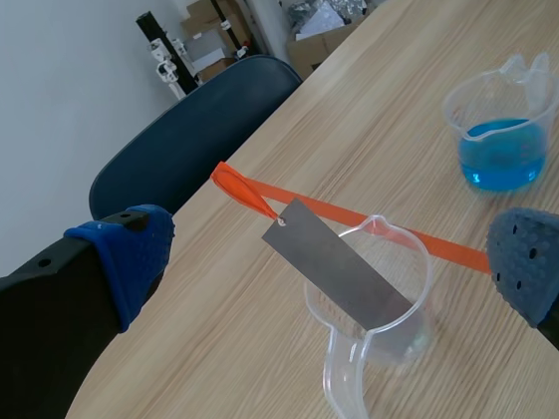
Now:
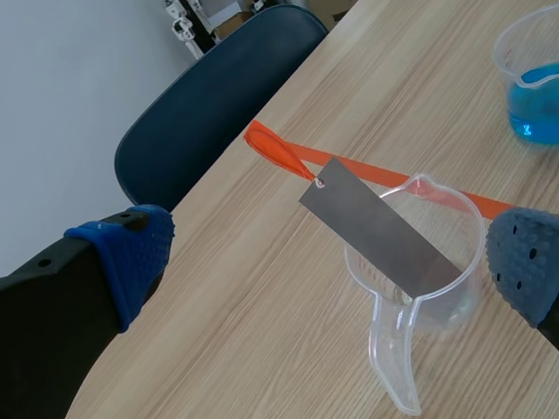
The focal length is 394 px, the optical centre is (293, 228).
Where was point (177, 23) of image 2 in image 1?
[162, 66]
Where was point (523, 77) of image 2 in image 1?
[470, 131]
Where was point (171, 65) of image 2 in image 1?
[154, 104]
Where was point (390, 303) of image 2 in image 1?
[345, 337]
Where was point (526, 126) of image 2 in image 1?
[475, 174]
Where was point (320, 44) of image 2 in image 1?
[294, 92]
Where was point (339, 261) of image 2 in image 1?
[303, 298]
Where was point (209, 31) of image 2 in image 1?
[193, 74]
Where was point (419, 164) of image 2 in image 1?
[381, 205]
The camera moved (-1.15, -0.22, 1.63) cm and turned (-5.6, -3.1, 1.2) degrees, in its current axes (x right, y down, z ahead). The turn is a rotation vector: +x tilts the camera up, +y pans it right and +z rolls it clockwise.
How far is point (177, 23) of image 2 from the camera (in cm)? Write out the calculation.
In image 1: (162, 66)
Lens distortion: small
Corrected for the turn = (162, 66) rotated by (5.6, 3.1, -1.2) degrees = (176, 25)
Shift in y = 25 − 23 = 2 px, too small to triangulate
Depth by eye ≈ 164.8 cm
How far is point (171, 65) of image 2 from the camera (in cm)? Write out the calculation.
In image 1: (154, 104)
Lens distortion: small
Corrected for the turn = (154, 104) rotated by (5.6, 3.1, -1.2) degrees = (170, 66)
Shift in x = 170 − 171 = -1 px, too small to triangulate
Depth by eye ≈ 166.1 cm
